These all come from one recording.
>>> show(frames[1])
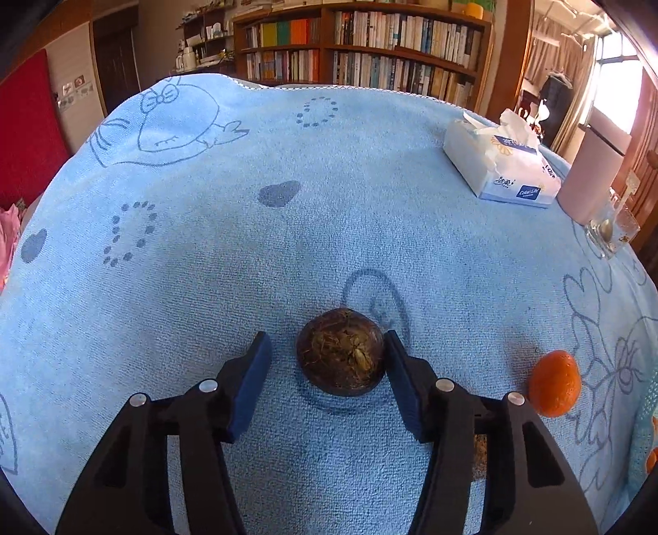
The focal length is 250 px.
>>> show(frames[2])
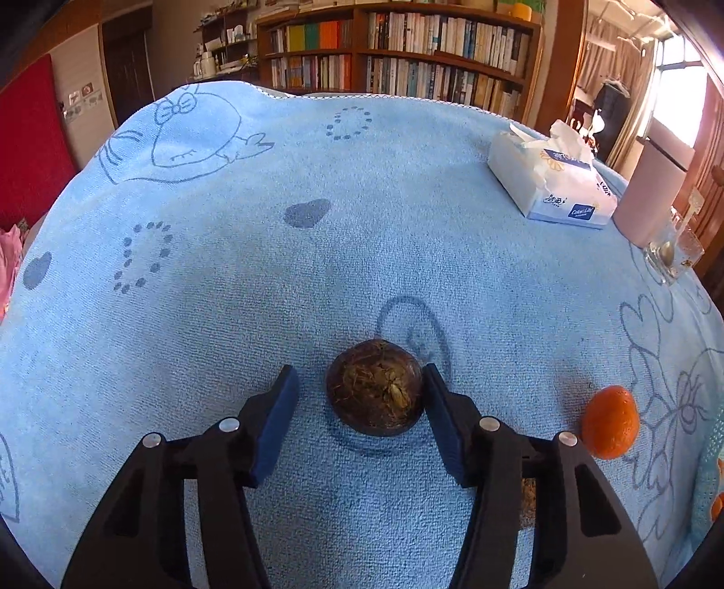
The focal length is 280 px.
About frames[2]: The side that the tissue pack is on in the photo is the right.
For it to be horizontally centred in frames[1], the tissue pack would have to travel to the left.
